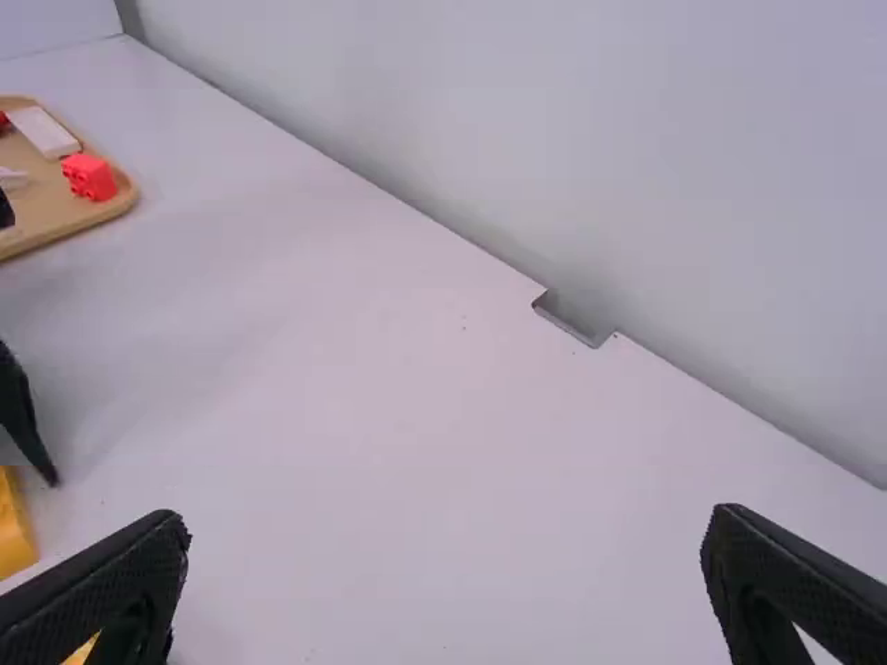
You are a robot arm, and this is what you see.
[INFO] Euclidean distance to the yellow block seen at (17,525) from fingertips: 29.2 centimetres
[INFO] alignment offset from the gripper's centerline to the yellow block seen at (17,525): 22.1 centimetres to the left, 13.4 centimetres down
